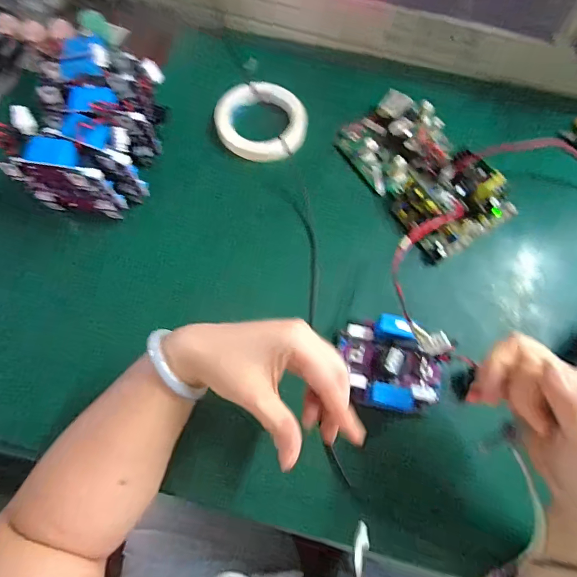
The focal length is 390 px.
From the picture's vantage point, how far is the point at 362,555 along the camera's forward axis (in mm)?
296

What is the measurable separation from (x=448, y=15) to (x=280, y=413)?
48.6cm

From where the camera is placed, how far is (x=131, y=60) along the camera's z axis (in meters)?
0.42

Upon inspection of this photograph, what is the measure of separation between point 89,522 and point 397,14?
59.9 centimetres

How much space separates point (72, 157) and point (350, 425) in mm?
345

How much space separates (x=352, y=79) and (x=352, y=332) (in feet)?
1.15

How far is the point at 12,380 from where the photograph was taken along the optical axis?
0.53 metres

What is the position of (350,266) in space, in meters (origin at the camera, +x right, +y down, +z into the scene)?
(0.067, -0.023, 0.420)

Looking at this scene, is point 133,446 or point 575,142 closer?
point 133,446

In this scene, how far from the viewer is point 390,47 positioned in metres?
0.50

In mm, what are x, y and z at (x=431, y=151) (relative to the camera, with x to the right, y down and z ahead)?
(164, -157, 449)

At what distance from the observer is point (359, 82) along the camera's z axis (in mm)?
521

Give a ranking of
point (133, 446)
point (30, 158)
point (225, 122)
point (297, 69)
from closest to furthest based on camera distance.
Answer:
point (133, 446), point (30, 158), point (225, 122), point (297, 69)

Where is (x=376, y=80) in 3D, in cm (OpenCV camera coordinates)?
(11.6, -27.3, 51.6)

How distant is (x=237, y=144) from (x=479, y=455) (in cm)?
41.0

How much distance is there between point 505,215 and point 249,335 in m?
0.34

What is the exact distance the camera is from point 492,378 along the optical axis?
0.29m

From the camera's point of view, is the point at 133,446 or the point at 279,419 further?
the point at 133,446

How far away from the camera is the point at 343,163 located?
47.7 cm

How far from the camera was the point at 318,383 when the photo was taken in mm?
276

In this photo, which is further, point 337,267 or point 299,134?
point 299,134

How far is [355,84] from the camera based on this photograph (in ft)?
1.71

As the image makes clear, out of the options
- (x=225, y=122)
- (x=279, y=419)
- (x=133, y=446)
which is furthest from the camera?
(x=225, y=122)
